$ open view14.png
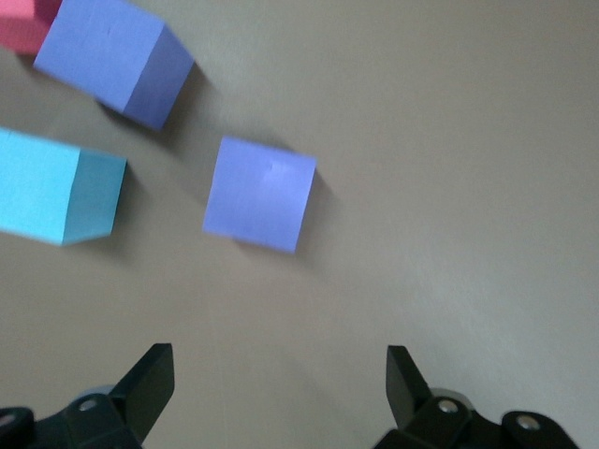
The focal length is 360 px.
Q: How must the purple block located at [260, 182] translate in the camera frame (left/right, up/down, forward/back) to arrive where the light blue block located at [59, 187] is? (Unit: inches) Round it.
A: 5 in to the left, then 0 in down, then 0 in back
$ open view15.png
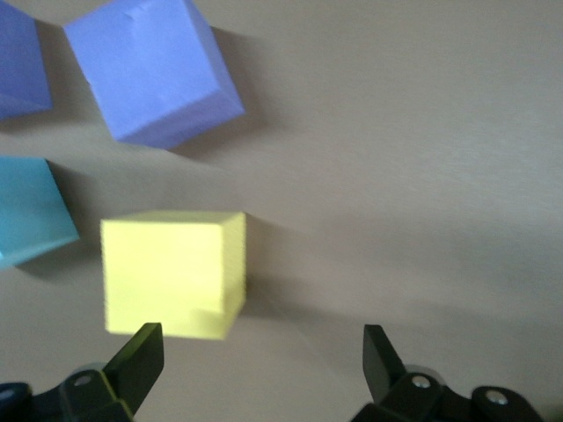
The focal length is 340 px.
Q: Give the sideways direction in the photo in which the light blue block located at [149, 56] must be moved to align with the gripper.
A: Right
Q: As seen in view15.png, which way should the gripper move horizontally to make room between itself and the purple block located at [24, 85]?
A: Right
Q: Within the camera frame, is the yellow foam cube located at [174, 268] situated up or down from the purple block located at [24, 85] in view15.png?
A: Down
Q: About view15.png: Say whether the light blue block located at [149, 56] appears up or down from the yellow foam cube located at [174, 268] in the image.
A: Up
